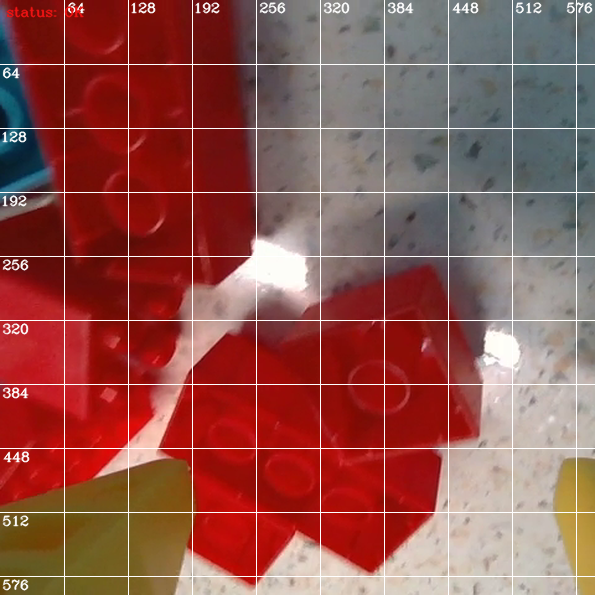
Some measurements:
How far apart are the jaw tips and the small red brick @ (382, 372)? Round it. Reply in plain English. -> 2 centimeters, roughly.
